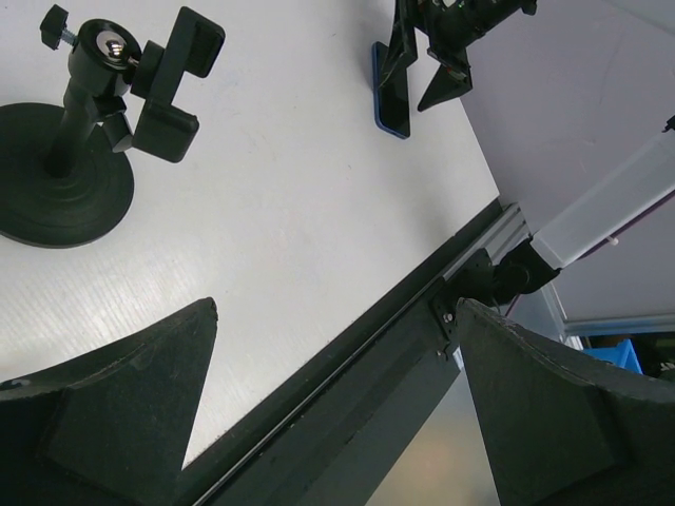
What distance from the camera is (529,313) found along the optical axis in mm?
800

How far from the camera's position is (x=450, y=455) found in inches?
21.86

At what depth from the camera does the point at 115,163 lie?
1.109 ft

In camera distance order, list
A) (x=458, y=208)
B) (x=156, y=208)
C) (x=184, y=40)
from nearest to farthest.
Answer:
(x=184, y=40) → (x=156, y=208) → (x=458, y=208)

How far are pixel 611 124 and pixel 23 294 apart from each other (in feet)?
2.756

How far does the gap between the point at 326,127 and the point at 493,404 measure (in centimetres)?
46.7

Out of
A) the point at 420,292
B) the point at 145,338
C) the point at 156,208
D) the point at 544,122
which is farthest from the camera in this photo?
the point at 544,122

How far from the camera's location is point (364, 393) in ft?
1.560

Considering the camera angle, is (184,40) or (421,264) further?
(421,264)

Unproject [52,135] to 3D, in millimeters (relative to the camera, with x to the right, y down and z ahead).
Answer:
(-220, -95, 312)

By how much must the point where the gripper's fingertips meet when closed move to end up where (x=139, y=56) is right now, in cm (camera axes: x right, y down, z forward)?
(-9.6, -11.6, 5.0)

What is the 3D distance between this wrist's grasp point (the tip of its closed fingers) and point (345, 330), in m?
0.339

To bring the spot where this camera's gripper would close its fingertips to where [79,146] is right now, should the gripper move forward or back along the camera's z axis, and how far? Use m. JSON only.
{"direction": "forward", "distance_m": 0.116}

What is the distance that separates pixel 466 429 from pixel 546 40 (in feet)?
2.158

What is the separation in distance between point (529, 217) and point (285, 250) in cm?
60.9

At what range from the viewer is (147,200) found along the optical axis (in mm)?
360

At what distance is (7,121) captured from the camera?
0.970ft

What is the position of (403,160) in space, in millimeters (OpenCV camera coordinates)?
(95, -149, 622)

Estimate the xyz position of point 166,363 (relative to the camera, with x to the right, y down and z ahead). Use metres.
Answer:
(-0.045, 0.027, 0.107)

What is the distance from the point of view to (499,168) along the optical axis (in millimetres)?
844

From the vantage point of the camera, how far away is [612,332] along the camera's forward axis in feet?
2.724

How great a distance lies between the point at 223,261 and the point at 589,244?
42.1 cm

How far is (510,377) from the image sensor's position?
0.331 ft

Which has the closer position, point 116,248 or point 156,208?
point 116,248

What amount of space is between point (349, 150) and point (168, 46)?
0.365 meters

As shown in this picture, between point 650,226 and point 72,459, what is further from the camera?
point 650,226

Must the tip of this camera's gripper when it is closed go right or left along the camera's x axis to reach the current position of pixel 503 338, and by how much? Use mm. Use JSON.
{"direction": "right", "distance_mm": 43}
